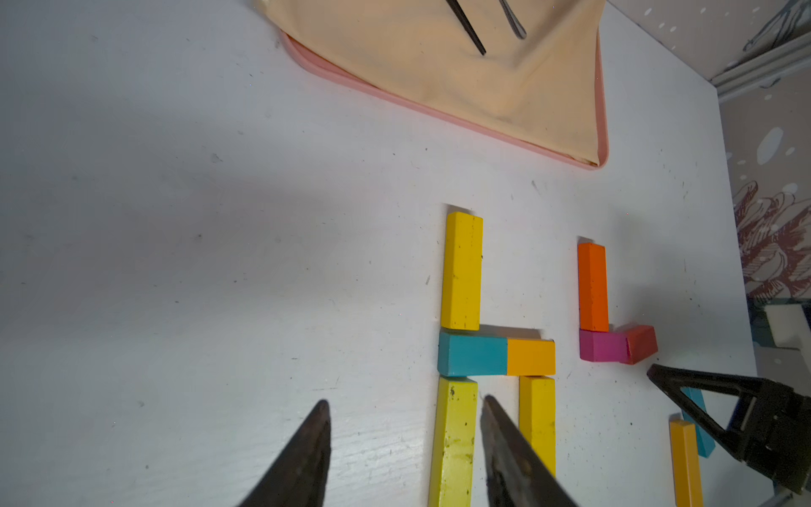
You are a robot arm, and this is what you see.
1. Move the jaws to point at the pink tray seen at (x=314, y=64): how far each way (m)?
left by 0.065; up by 0.106
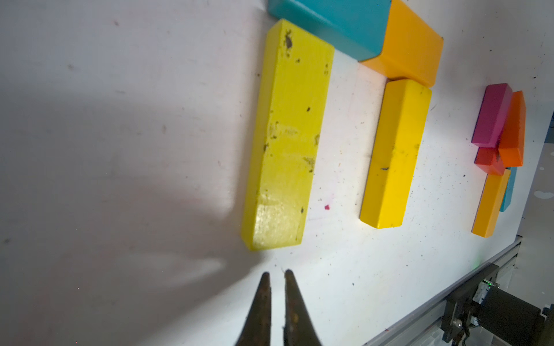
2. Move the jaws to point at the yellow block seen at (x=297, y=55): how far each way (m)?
right by 0.009; up by 0.091
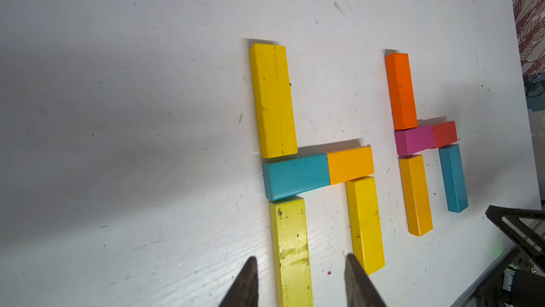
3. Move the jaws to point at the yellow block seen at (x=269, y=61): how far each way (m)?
left by 0.026; up by 0.058
